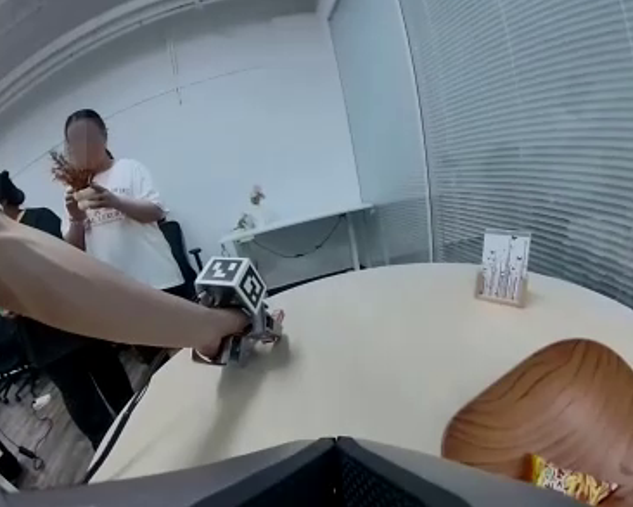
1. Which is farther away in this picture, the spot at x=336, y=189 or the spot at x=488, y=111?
The spot at x=336, y=189.
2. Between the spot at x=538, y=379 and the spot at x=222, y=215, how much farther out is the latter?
209 cm.
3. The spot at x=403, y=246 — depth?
164 cm.
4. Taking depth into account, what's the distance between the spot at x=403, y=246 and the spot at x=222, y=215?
154 cm.
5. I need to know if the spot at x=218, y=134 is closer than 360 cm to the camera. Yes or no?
Yes.
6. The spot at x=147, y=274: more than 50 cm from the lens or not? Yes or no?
Yes.
